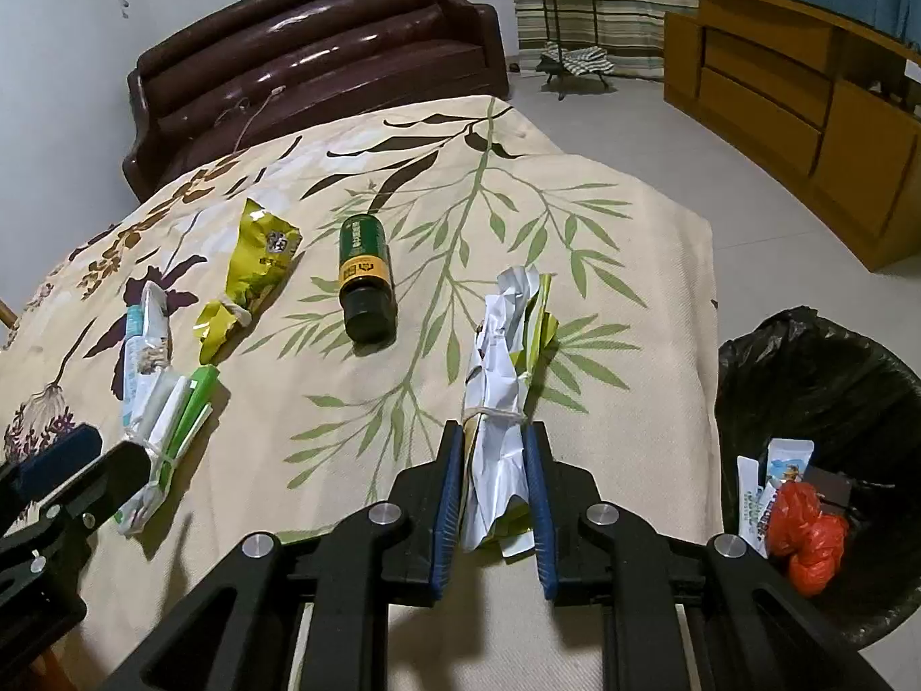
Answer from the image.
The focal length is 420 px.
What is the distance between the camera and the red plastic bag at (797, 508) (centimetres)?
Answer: About 22.4 centimeters.
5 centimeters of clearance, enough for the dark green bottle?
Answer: Yes.
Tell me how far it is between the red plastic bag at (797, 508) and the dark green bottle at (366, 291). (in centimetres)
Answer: About 31.4 centimeters.
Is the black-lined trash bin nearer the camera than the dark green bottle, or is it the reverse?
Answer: The dark green bottle.
